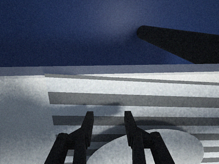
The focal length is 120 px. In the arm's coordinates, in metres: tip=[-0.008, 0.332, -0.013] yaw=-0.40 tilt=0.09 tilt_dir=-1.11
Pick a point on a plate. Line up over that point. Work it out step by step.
Plate: pixel (173, 140)
Spot straight below the gripper: (107, 104)
Gap right in the image ≈ 0.094 m
Gap up in the image ≈ -0.062 m
Image right, in the arm's axes = (cos(yaw), sin(yaw)) = (cos(-0.40), sin(-0.40)) = (0.921, -0.389)
Image up, in the arm's axes = (-sin(yaw), cos(yaw)) = (0.389, 0.921)
Move = gap right * image right + gap up * image up = 0.094 * (0.921, -0.389) + (-0.062) * (0.389, 0.921) = (0.062, -0.094) m
Target = tip + move = (-0.008, 0.332) + (0.062, -0.094) = (0.054, 0.238) m
Distance to move = sqrt(0.062^2 + (-0.094)^2) = 0.113 m
Lined up to begin with (within 0.02 m)? 0.113 >= 0.02, so no
